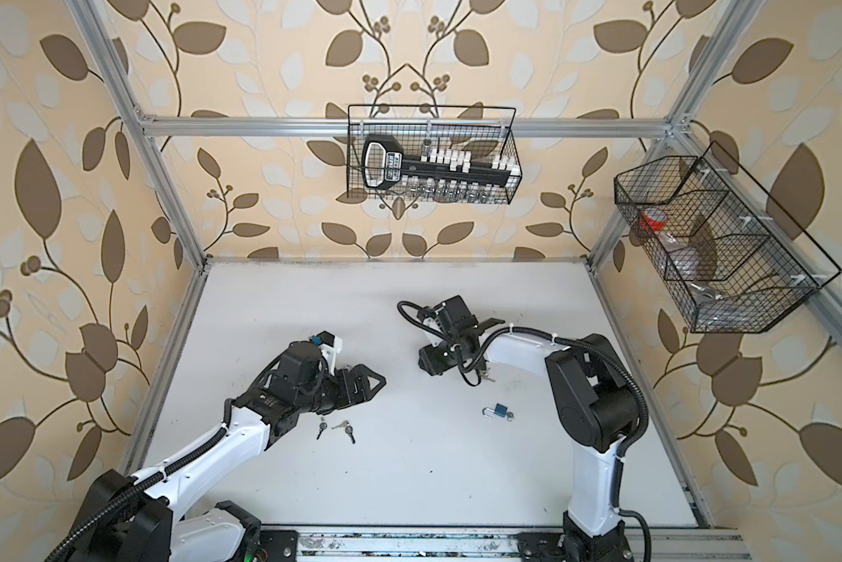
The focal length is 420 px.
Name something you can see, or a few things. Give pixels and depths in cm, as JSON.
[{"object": "red object in basket", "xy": [653, 218], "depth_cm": 90.0}, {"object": "side wire basket", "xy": [732, 262], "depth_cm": 74.3}, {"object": "back wire basket", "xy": [428, 154], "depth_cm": 83.4}, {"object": "black tool set in basket", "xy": [385, 164], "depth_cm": 86.0}, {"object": "blue padlock", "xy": [498, 411], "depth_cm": 92.7}]
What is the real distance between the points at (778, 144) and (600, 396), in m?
0.579
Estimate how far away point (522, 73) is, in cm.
86.6
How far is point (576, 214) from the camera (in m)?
1.126
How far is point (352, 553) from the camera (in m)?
0.763
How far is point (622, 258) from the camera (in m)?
1.155
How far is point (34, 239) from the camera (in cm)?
68.5
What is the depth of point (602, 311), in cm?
111.2
